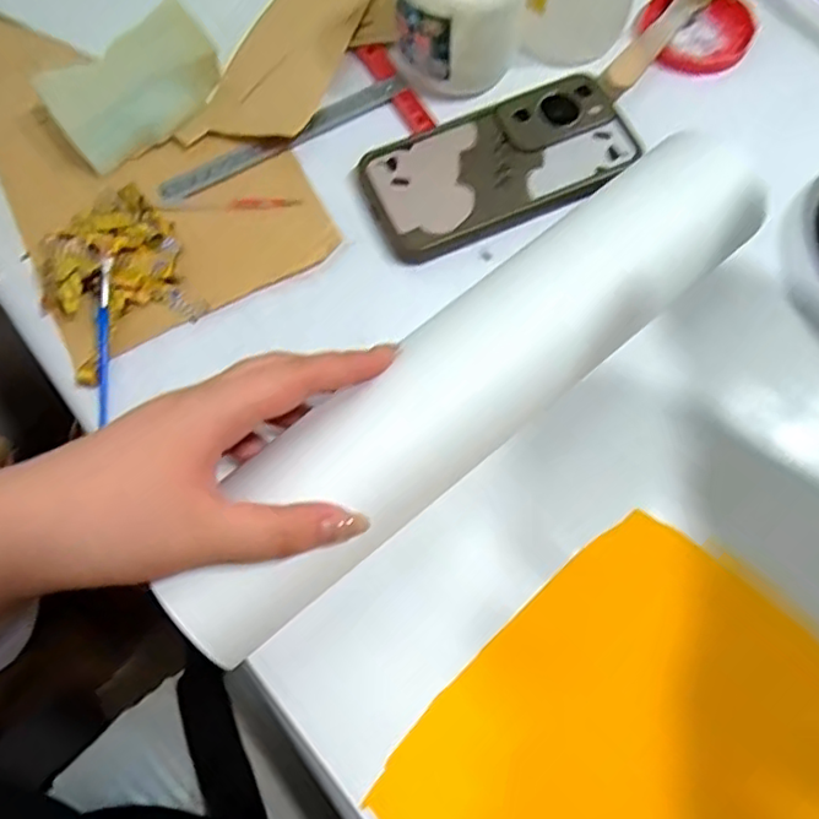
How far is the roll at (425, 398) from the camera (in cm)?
33.3
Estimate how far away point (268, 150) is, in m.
0.440
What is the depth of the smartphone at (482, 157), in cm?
42.5
